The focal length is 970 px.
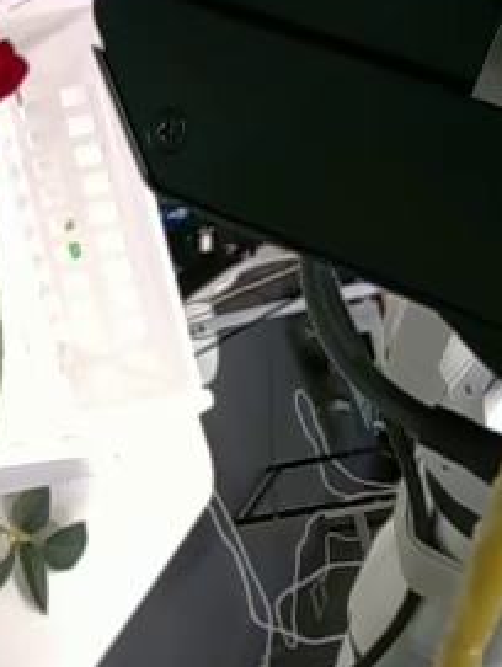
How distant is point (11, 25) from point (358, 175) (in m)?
0.759

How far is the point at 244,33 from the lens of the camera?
0.338ft

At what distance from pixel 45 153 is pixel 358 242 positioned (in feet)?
2.544

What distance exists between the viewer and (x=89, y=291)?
2.763 feet

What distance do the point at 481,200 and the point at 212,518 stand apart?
3021 millimetres

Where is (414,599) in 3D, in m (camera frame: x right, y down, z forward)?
(0.060, 0.098, 0.346)

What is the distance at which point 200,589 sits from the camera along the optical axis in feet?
9.389

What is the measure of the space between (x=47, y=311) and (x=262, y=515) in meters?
2.560

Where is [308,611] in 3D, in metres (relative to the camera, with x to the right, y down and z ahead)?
(0.214, 1.030, 3.503)

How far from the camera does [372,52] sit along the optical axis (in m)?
0.100

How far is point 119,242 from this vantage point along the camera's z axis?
83.8 centimetres

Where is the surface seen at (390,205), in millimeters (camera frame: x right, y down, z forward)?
(14, -13, 101)

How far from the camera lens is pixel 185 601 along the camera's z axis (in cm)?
273.1

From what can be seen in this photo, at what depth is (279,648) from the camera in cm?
321.1

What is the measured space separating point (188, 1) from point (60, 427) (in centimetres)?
71.6

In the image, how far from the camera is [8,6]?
76.3cm

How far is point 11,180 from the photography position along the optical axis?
32.33 inches

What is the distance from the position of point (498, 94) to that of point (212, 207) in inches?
1.26
